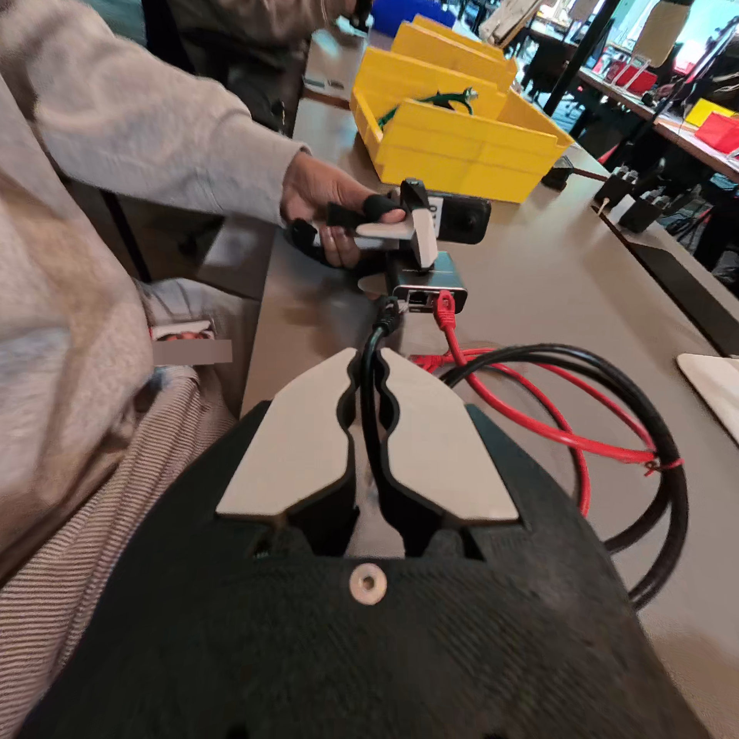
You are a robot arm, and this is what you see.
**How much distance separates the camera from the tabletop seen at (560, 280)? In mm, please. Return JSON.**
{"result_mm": 427}

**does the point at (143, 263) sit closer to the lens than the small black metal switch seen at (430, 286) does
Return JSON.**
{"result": false}

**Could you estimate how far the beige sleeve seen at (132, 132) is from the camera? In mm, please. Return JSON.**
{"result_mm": 262}

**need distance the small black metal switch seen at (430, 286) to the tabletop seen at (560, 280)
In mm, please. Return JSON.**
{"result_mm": 314}

